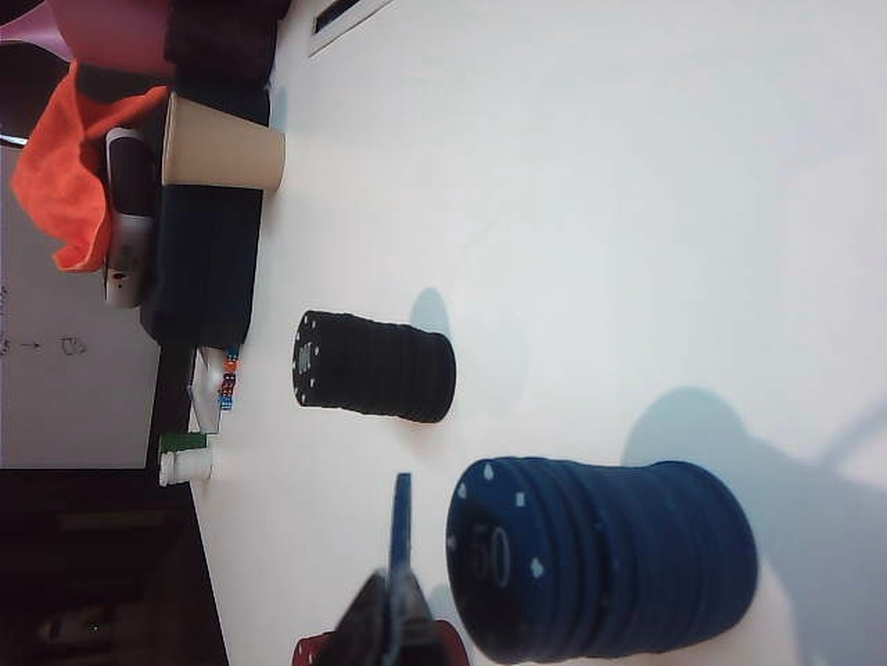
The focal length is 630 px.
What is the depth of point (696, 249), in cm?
15.3
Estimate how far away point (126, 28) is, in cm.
63.1
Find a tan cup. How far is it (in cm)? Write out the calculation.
Position in the image: (214, 146)
Edges: (163, 138), (284, 145)
Size in the image = sqrt((284 - 163)^2 + (145 - 138)^2) = 121 px
Physical size: about 9.7 cm
Distance from the camera = focal length * physical size / size in the image = 630 * 9.7 / 121 = 50.5 cm
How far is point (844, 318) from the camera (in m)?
0.121
